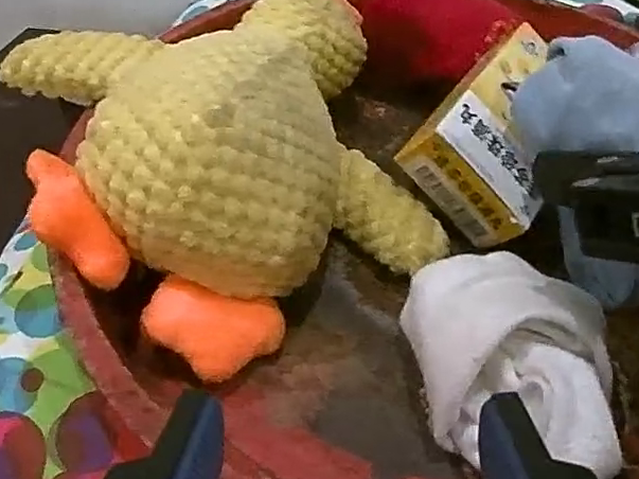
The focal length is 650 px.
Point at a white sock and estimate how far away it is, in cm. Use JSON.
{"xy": [509, 347], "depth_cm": 16.9}
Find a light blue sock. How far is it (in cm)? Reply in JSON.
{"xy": [615, 125], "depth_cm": 20.4}
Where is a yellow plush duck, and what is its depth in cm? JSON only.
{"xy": [211, 157], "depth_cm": 17.8}
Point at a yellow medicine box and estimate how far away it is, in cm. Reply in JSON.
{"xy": [472, 145], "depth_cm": 22.9}
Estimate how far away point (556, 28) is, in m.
0.350
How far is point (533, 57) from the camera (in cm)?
25.5
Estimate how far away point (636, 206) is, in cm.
13.9
